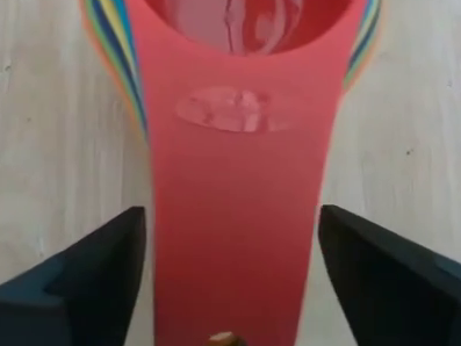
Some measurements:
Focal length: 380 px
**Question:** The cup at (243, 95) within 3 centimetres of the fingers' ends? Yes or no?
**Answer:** no

